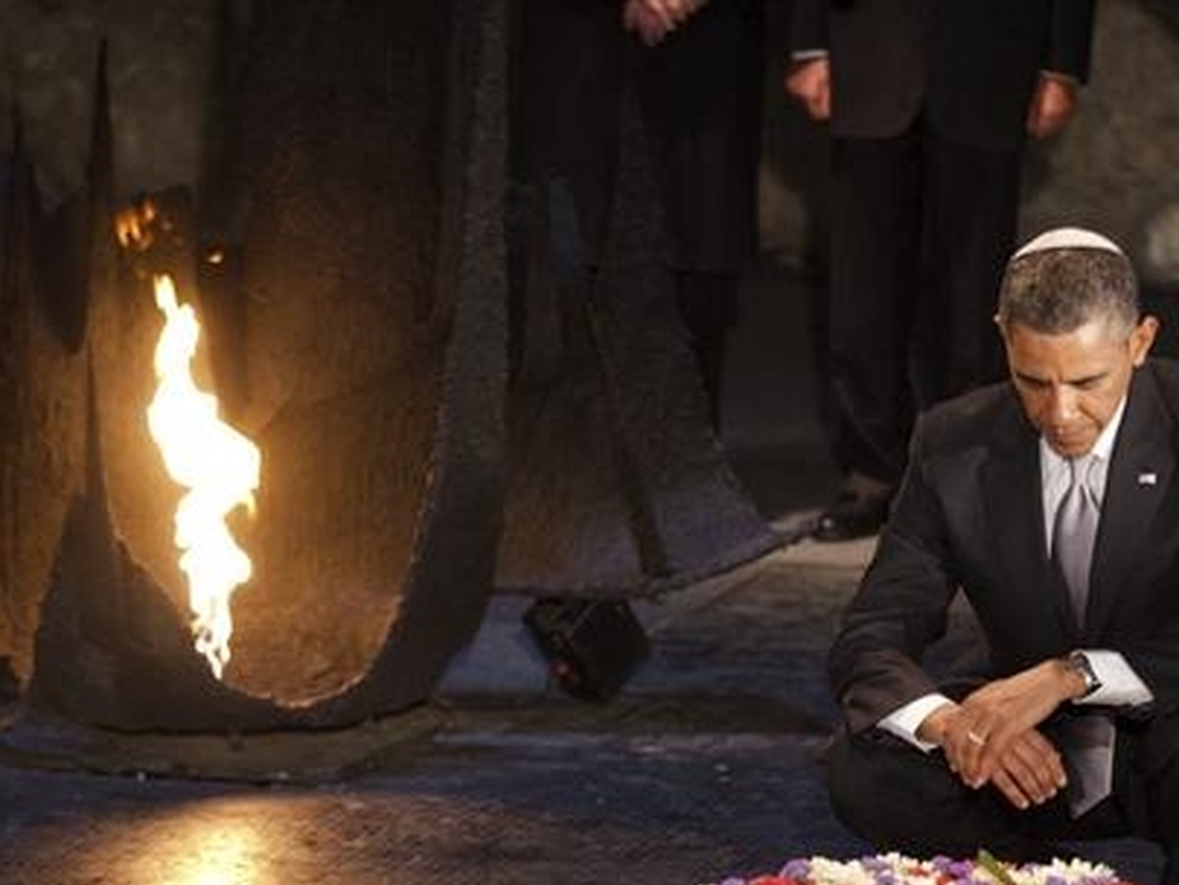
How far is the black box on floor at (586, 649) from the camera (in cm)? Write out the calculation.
Endpoints: (527, 639), (650, 639)
Real size ≈ 22.3 cm
Size in pixels = 650 - 527 = 123 px
Focal length ≈ 9810 px
Distance from the camera = focal length · real size / size in pixels = 9810 · 22.3 / 123 = 1778.6 cm
